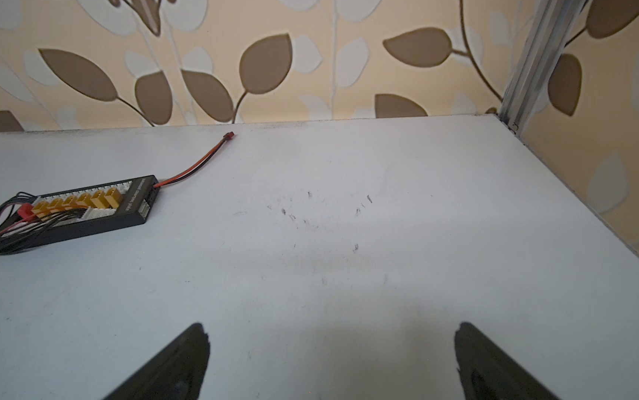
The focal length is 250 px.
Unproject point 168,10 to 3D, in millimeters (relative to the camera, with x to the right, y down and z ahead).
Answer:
(-232, -273, 391)

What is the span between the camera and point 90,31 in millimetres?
419

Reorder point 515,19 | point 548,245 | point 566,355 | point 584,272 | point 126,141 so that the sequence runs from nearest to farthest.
point 566,355 → point 584,272 → point 548,245 → point 515,19 → point 126,141

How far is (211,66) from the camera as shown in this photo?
43.6 centimetres

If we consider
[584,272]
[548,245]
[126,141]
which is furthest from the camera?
[126,141]

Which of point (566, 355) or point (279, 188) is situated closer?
point (566, 355)

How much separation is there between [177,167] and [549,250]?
449 millimetres

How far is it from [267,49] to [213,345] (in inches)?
15.73

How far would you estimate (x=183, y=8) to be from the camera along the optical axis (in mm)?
387

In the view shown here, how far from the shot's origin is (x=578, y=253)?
0.21 metres

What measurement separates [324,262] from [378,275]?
0.05 metres

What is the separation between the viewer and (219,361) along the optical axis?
182 millimetres

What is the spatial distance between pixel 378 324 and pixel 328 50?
38.6cm

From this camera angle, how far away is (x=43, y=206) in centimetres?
28.6

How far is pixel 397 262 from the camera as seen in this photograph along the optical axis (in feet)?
0.74

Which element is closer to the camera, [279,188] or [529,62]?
[279,188]

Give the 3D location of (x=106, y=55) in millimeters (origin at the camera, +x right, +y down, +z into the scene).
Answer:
(-360, -230, 439)

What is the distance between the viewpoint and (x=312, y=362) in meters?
0.17

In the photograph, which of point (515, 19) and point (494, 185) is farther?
point (515, 19)

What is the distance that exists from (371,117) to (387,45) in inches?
4.52

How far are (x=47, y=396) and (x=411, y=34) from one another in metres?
0.53

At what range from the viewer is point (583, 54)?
319mm

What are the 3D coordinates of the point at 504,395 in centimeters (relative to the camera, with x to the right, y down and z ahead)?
(5.0, 5.0, 6.6)
